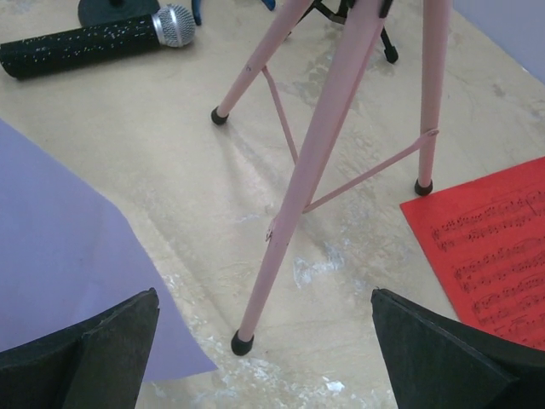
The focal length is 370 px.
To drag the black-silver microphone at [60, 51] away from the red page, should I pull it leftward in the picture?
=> yes
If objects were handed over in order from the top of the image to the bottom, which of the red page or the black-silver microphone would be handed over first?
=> the black-silver microphone
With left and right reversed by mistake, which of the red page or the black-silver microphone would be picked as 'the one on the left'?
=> the red page
